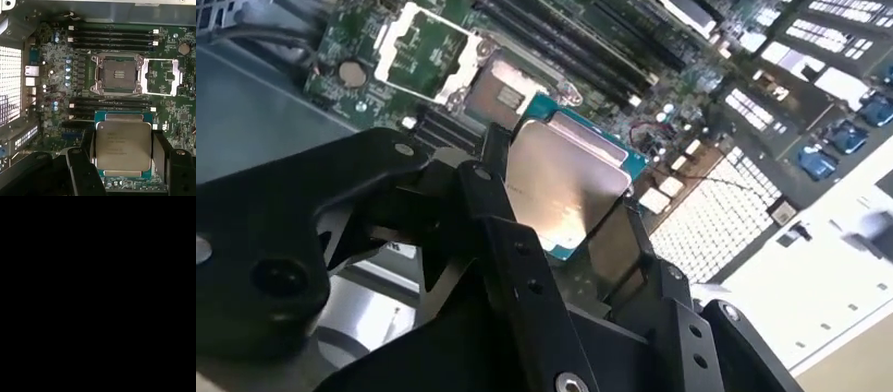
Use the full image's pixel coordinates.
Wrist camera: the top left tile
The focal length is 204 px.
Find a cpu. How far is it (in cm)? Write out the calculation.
Location: (123, 147)
Endpoints: (120, 176), (123, 112)
Span in pixels = sqrt((123 - 120)^2 + (176 - 112)^2) = 64 px
Actual span ≈ 5.0 cm
Depth = focal length * actual span / span in pixels = 204 * 5.0 / 64 = 15.9 cm
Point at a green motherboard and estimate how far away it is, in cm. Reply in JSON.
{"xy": [173, 94], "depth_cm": 33.7}
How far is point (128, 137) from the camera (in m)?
0.157
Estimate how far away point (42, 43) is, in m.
0.368
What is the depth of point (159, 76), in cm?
36.9
